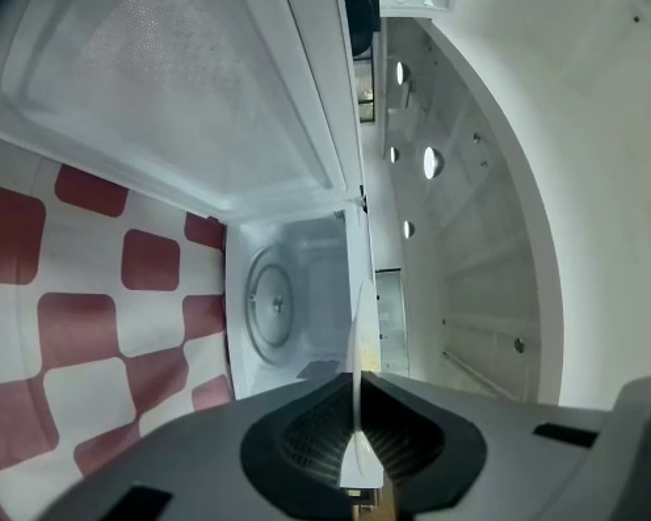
- Can you tell if pixel (500, 330) is more than 100 centimetres away from the camera? Yes or no?
- yes
- At which pixel can you see a bare turntable, and how far away, in cm?
- (272, 305), 40 centimetres
- Roughly how far is pixel (239, 230) from pixel (299, 339) in the actual scene? Round it.
- Roughly 31 centimetres.
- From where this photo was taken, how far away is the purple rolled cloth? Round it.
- I can't see the purple rolled cloth here.
